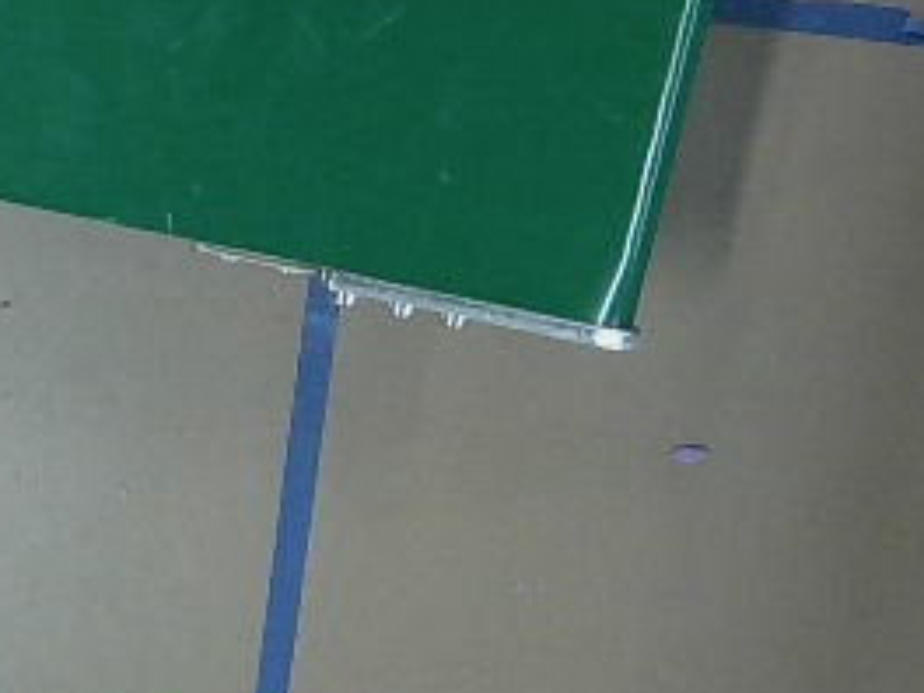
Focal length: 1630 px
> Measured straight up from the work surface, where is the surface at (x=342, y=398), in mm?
0 mm
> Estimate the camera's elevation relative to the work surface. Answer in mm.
475 mm
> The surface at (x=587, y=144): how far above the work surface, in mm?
71 mm
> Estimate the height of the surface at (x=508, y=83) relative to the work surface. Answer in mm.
72 mm
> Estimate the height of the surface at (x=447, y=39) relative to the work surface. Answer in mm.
72 mm
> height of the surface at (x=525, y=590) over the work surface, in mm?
0 mm
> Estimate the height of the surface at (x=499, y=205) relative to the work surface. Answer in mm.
70 mm
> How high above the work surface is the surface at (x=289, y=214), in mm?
71 mm
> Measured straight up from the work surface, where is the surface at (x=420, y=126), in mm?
71 mm
